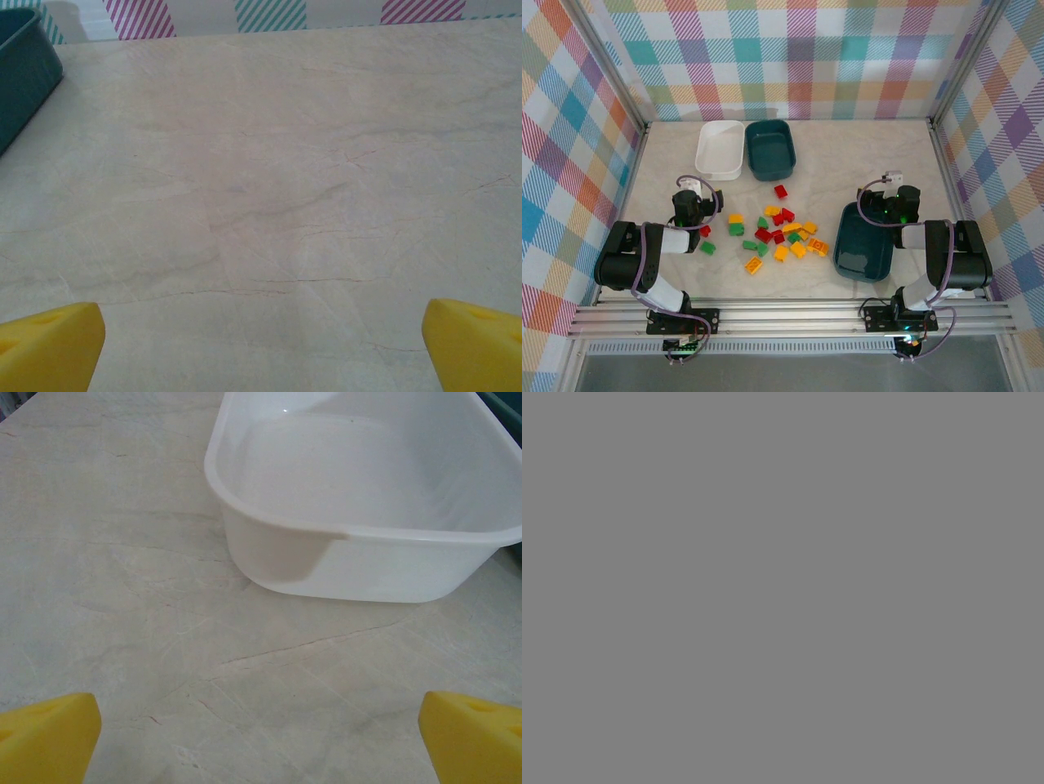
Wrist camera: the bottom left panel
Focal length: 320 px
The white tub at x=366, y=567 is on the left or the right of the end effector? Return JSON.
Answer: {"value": "right"}
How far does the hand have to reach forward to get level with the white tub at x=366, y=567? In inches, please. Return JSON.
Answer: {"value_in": 2.9}
